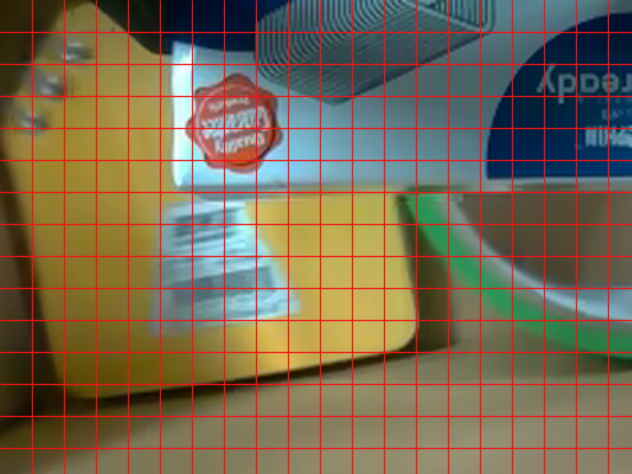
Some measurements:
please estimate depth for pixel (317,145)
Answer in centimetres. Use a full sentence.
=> The camera is separated from pixel (317,145) by 8.7 cm.
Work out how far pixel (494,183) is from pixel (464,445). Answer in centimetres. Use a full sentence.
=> The distance of pixel (494,183) from pixel (464,445) is about 4.9 cm.
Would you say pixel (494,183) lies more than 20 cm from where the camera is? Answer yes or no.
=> no
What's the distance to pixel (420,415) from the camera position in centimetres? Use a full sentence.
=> Relative to the camera, pixel (420,415) sits at a depth of 14.1 cm.
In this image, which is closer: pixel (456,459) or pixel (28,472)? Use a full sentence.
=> Measured from the camera, the closer of pixel (456,459) and pixel (28,472) is pixel (456,459).
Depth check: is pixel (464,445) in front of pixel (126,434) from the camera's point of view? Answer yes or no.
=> yes
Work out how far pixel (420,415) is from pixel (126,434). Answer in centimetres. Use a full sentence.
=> Measured in 3D, the distance from pixel (420,415) to pixel (126,434) is 5.8 cm.
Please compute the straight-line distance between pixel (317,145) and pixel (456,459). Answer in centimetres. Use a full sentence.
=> A string stretched from pixel (317,145) to pixel (456,459) would measure 5.1 cm.
